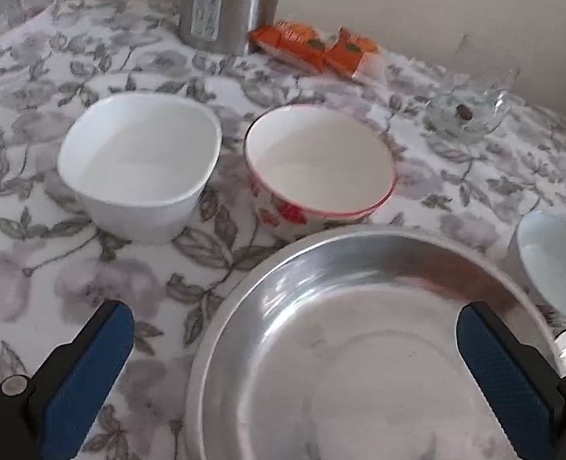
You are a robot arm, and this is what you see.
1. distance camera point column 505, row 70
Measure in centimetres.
34.5 centimetres
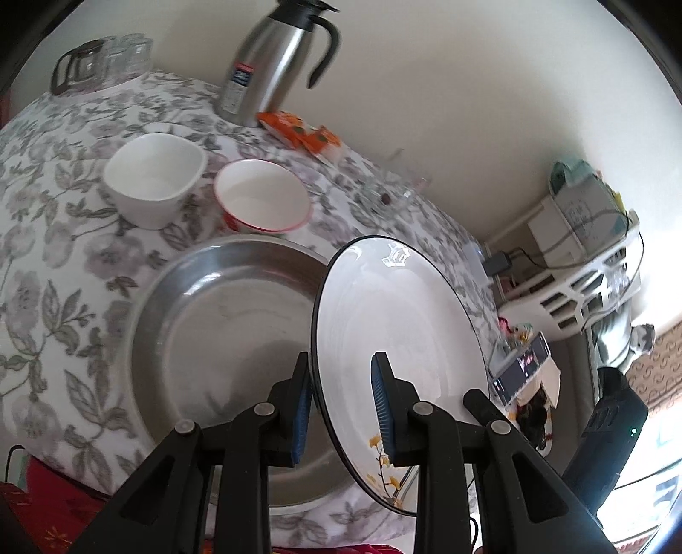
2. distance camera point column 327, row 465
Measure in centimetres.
18.9 centimetres
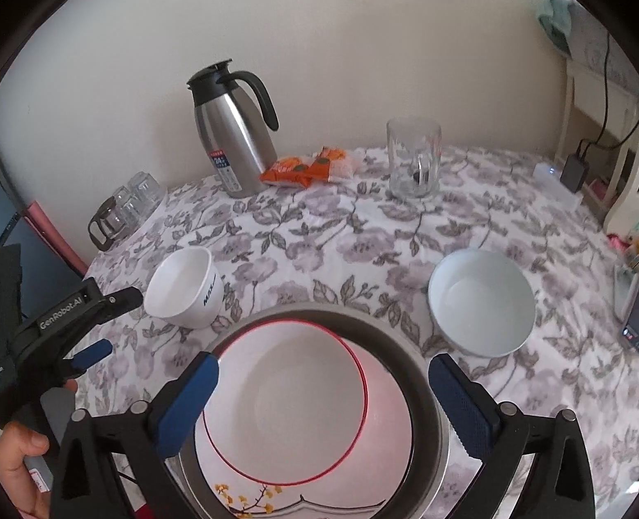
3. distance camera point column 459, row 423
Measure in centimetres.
6.7 centimetres
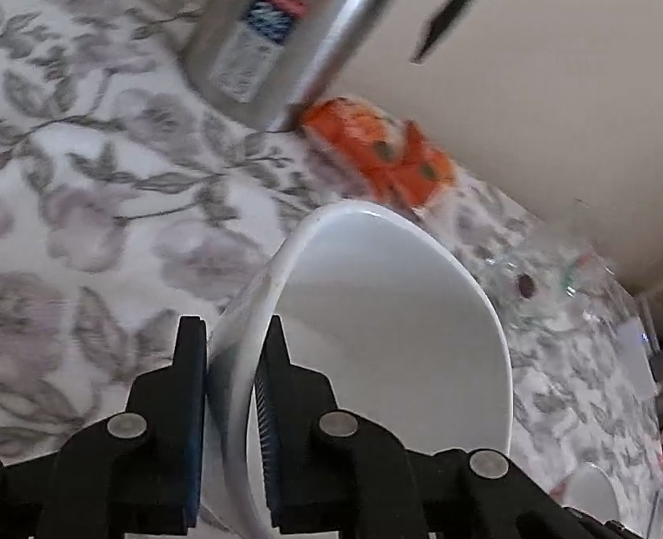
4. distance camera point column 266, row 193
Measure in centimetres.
34.8 centimetres
